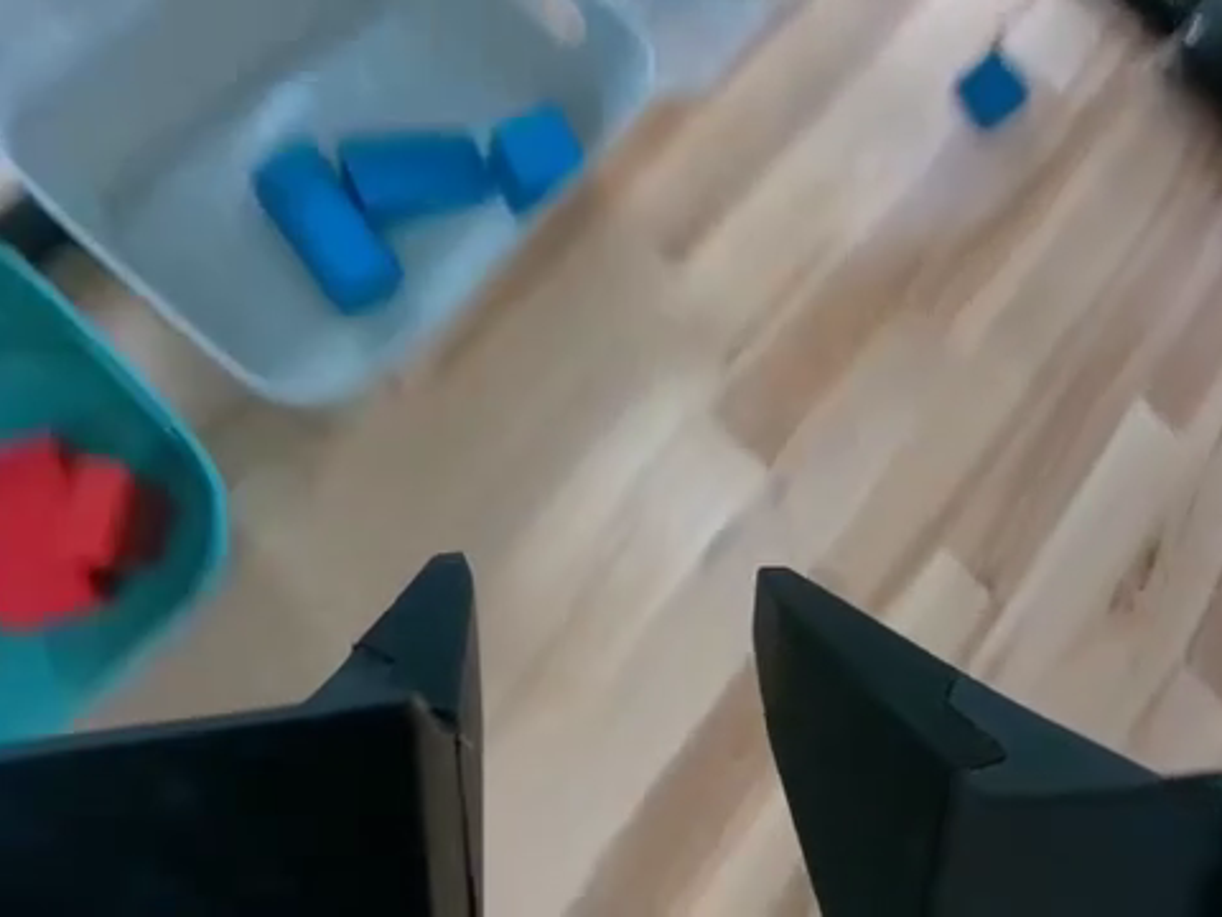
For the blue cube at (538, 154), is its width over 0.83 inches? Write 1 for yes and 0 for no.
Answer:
1
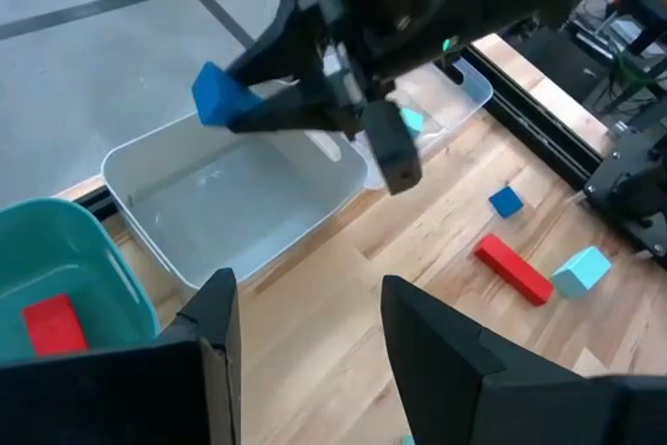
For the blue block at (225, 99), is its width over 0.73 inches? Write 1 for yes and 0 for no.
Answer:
1
